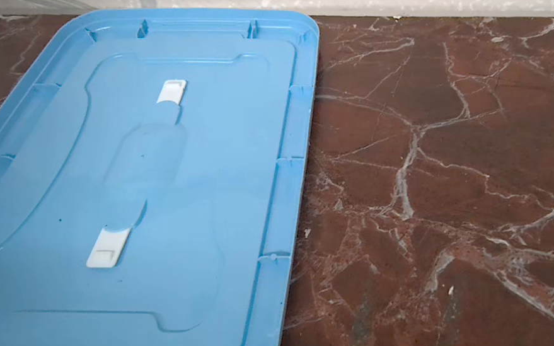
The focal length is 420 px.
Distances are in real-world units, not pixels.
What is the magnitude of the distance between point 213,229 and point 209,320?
5.9 cm

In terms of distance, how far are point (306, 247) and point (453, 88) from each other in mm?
187

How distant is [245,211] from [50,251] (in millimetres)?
126

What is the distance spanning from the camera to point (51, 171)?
14.35 inches

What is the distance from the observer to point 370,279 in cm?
26.9

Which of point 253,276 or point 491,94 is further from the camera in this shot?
point 491,94

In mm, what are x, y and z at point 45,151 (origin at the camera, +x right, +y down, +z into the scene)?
(-171, -16, 377)

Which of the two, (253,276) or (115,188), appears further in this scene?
(115,188)

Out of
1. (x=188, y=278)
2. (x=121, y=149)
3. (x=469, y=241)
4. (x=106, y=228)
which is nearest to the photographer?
(x=469, y=241)

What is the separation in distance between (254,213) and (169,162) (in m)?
0.083

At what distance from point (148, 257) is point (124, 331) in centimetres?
4.5

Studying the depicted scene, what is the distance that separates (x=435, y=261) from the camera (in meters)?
0.266

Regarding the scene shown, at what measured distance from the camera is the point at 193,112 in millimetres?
378

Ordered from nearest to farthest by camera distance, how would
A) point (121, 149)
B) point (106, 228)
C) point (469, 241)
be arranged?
point (469, 241)
point (106, 228)
point (121, 149)

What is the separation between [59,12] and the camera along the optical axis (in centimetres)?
55.5

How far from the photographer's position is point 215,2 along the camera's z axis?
50.3 centimetres

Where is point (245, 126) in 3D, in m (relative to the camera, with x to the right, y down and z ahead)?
(-0.022, -0.035, 0.358)

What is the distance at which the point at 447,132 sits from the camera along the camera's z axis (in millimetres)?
324

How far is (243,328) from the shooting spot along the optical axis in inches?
10.37

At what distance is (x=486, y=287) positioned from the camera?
0.818ft

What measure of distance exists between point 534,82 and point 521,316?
0.670 feet

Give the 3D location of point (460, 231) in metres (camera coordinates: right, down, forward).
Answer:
(0.126, 0.038, 0.274)

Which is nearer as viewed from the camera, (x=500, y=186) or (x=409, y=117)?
(x=500, y=186)
